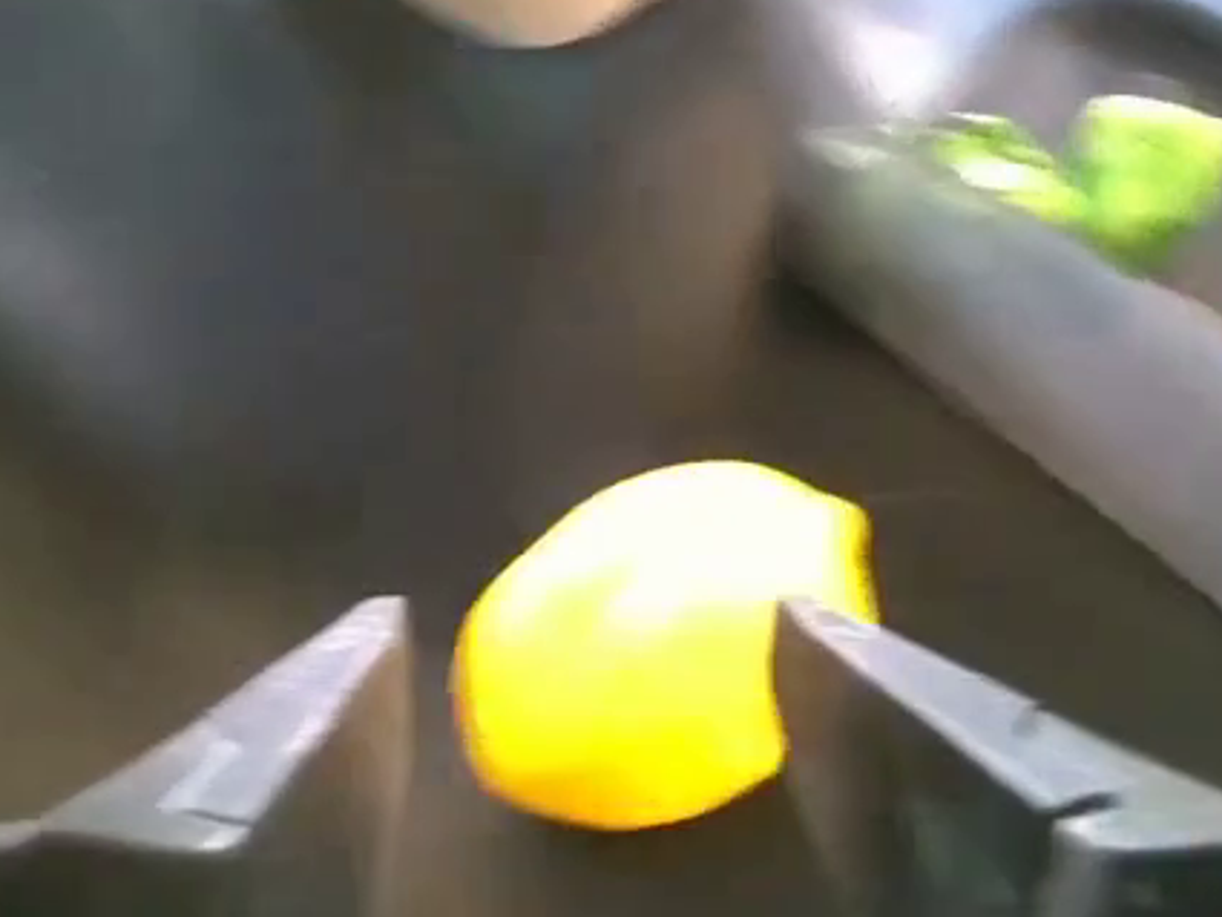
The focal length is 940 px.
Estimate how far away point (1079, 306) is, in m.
0.149
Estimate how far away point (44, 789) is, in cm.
18.2
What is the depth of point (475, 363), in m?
0.221
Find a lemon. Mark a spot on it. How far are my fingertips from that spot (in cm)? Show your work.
Where the fingertips would meet: pixel (606, 637), depth ≈ 10.9 cm
Lemon: pixel (619, 720), depth ≈ 13.6 cm
Forward = object depth - fingertip depth = 13.6 - 10.9 = 2.7 cm
Right of the fingertips ≈ 0.5 cm
Down from the fingertips ≈ 1.7 cm
Distance = √(forward² + right² + down²) = √(2.7² + 0.5² + 1.7²) = 3.2 cm
